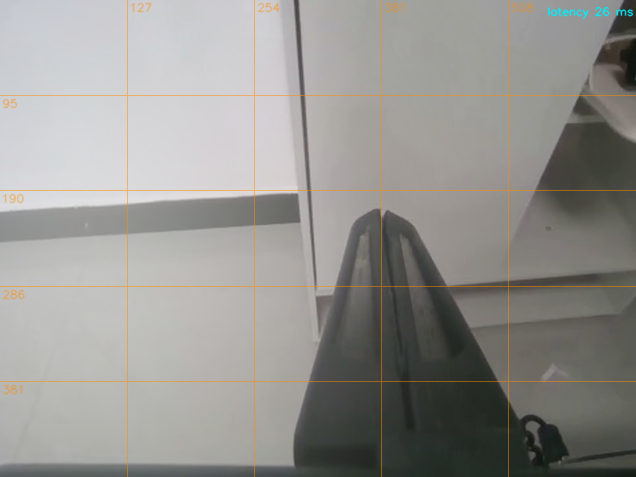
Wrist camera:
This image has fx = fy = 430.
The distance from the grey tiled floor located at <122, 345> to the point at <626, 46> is 32.7 inches.
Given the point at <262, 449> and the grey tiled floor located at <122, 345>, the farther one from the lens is the grey tiled floor located at <122, 345>.
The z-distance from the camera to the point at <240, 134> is 29.1 inches.
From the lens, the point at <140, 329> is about 29.5 inches away.
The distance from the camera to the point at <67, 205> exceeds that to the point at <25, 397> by 5.3 inches.
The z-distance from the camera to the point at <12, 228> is 33.2 inches.
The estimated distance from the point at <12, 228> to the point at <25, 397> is 13.0 inches.
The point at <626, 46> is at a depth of 18.3 inches.
